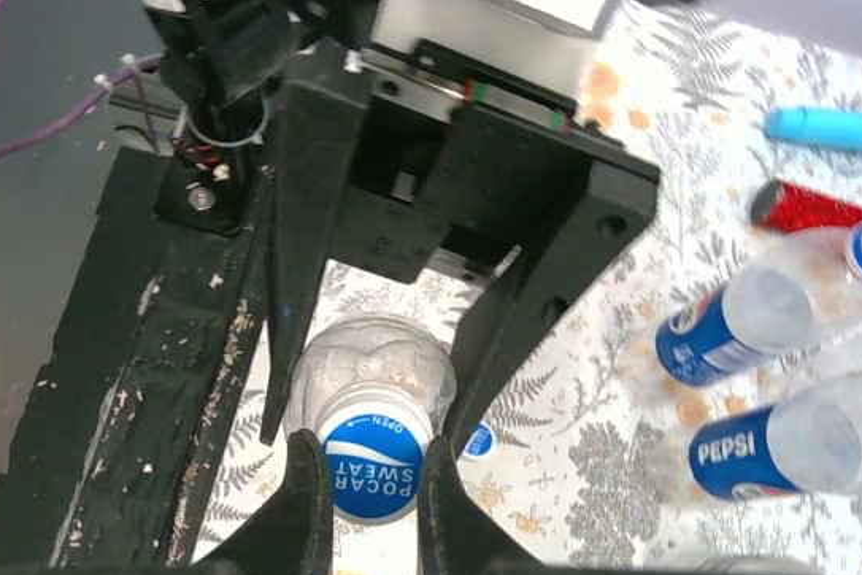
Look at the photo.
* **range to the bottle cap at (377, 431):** 6 in
